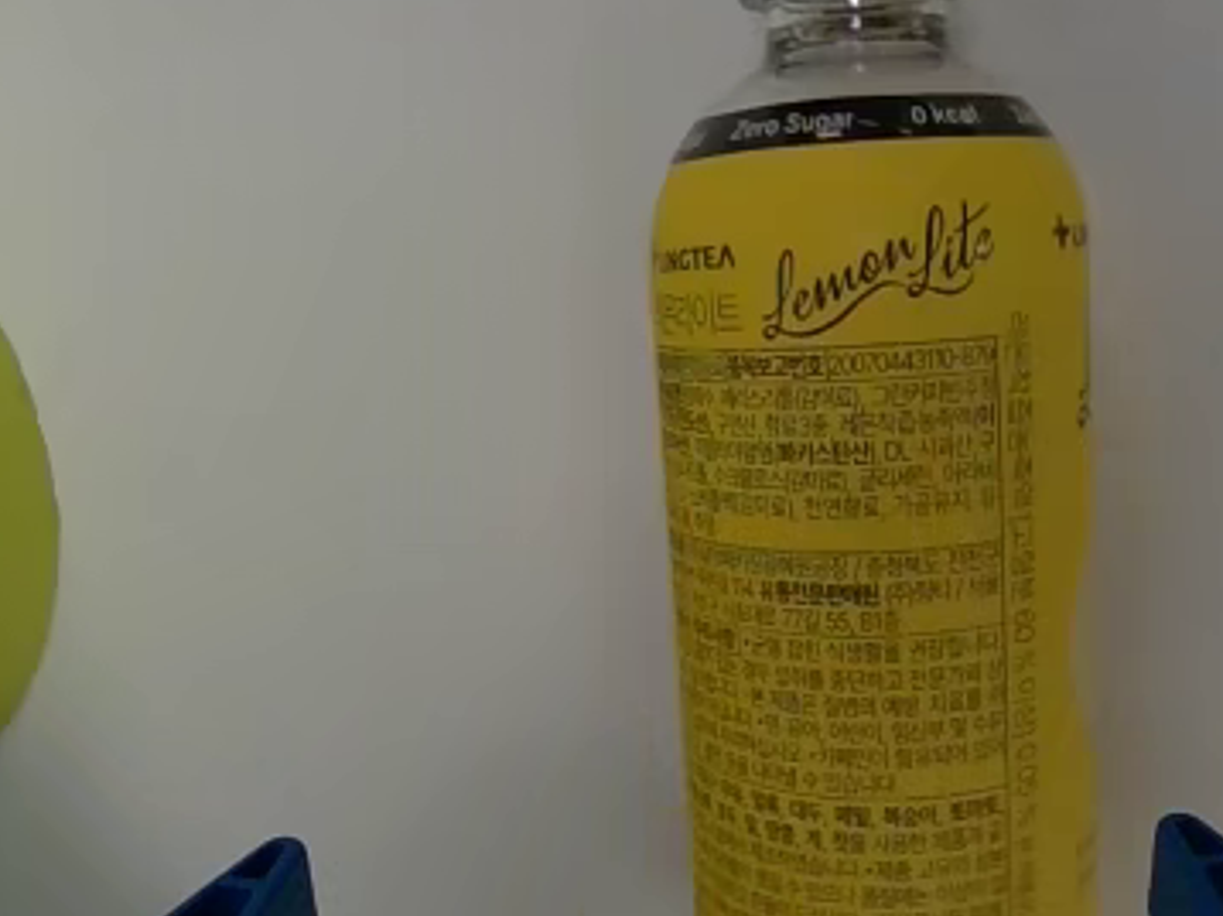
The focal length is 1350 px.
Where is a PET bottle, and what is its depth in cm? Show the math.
Pixel: (872, 685)
Edges: (667, 542), (1087, 531)
Span in the image = √((1087 − 667)² + (542 − 531)²) = 420 px
True span ≈ 5.9 cm
Distance = focal length × true span ÷ span in the image = 1350 × 5.9 ÷ 420 = 19.0 cm
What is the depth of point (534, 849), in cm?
27.9
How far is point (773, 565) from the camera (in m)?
0.177
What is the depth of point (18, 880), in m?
0.341
